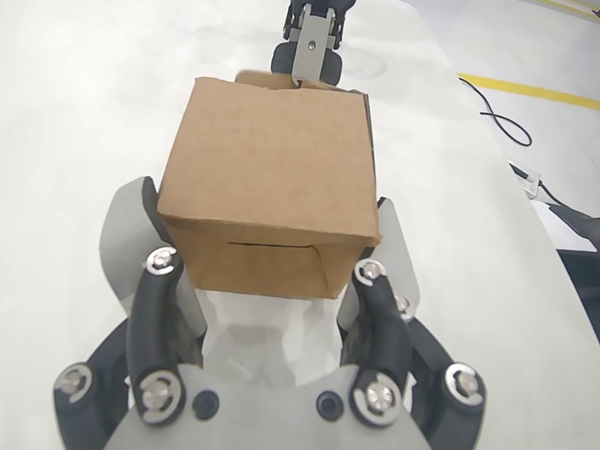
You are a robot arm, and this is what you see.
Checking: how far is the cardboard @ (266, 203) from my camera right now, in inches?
4.1 inches.
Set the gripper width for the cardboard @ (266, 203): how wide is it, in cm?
8.0 centimetres.
